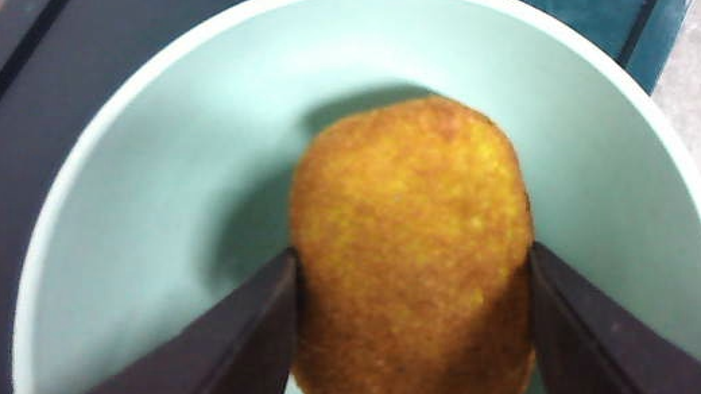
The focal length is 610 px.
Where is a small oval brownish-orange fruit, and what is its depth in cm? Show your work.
Location: (410, 216)
Edges: (302, 270), (525, 266)
Size in pixels = √((525 − 302)² + (270 − 266)²) = 223 px
Real size ≈ 4.2 cm
Distance = focal length × real size ÷ size in pixels = 610 × 4.2 ÷ 223 = 11.5 cm
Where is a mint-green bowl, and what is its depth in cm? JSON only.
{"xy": [165, 209], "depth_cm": 13.1}
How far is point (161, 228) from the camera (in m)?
0.131
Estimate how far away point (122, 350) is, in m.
0.117
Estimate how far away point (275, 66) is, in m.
0.129
